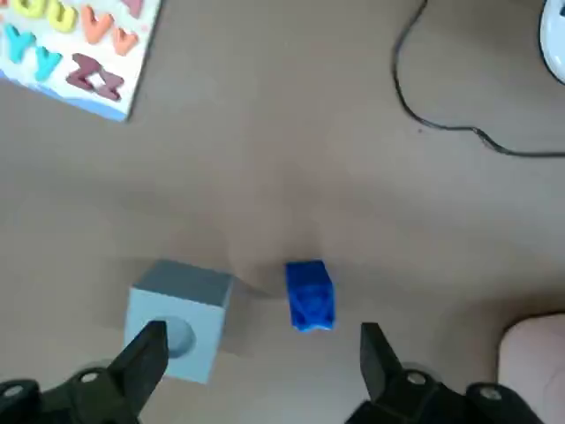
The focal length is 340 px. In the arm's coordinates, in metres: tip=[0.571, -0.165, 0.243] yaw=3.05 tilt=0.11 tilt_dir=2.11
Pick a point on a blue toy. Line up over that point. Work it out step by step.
Blue toy: pixel (309, 283)
Going straight down, the gripper lands at: (266, 215)
Error right in the image ≈ 0.044 m
Error up in the image ≈ -0.061 m
Image right, in the arm's axes = (cos(yaw), sin(yaw)) = (cos(3.05), sin(3.05)) = (-0.996, 0.091)
Image up, in the arm's axes = (-sin(yaw), cos(yaw)) = (-0.091, -0.996)
Move = error right × image right + error up × image up = 0.044 × (-0.996, 0.091) + (-0.061) × (-0.091, -0.996) = (-0.038, 0.065) m
New position = tip + move = (0.571, -0.165) + (-0.038, 0.065) = (0.533, -0.100) m
Length of the move = √((-0.038)² + 0.065²) = 0.075 m
Lined up already (within 0.02 m)? 0.075 ≥ 0.02, so no
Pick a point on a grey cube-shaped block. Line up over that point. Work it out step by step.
Grey cube-shaped block: pixel (183, 295)
Going straight down, the gripper lands at: (266, 215)
Error right in the image ≈ -0.083 m
Error up in the image ≈ -0.064 m
Image right, in the arm's axes = (cos(yaw), sin(yaw)) = (cos(3.05), sin(3.05)) = (-0.996, 0.091)
Image up, in the arm's axes = (-sin(yaw), cos(yaw)) = (-0.091, -0.996)
Move = error right × image right + error up × image up = -0.083 × (-0.996, 0.091) + (-0.064) × (-0.091, -0.996) = (0.088, 0.056) m
New position = tip + move = (0.571, -0.165) + (0.088, 0.056) = (0.659, -0.109) m
Length of the move = √(0.088² + 0.056²) = 0.104 m
Lined up already (within 0.02 m)? 0.104 ≥ 0.02, so no
